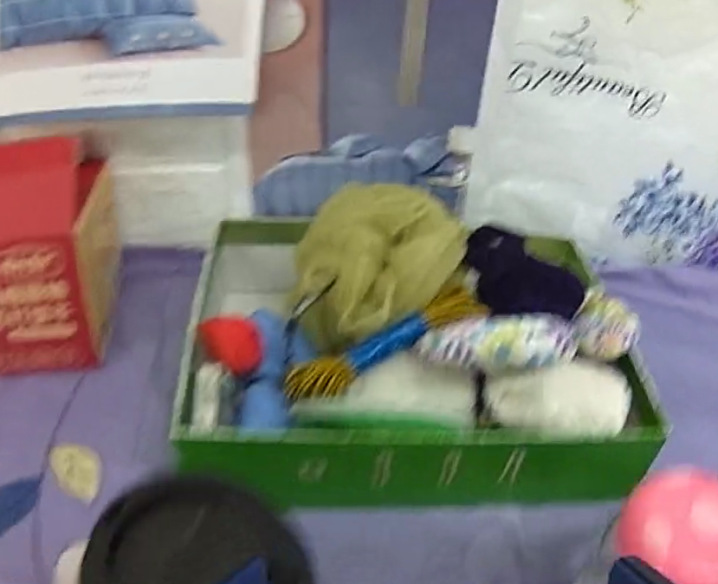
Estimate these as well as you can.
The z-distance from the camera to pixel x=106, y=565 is seven inches.
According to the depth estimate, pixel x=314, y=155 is twenty inches from the camera.
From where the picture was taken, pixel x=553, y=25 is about eighteen inches away.
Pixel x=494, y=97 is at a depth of eighteen inches.
